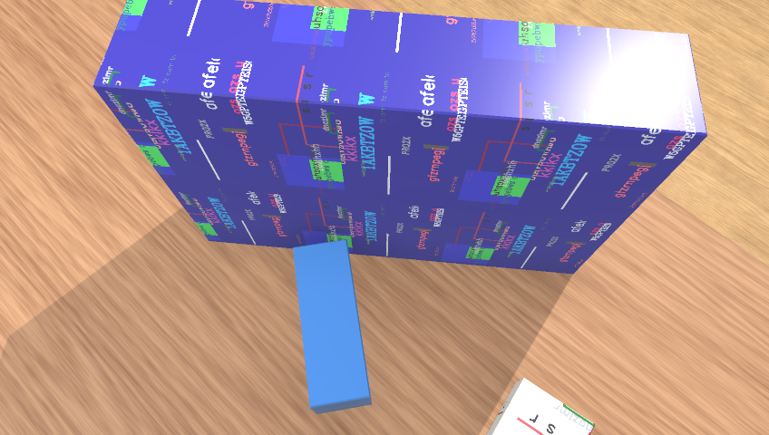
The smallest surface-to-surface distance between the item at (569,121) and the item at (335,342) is 0.2 inches.
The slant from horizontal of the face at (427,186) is 90 degrees.
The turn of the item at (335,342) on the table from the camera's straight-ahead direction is 10 degrees.
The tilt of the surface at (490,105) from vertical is 90 degrees.
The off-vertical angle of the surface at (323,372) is 90 degrees.
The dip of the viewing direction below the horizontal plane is 65 degrees.
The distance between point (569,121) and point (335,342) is 6.9 inches.
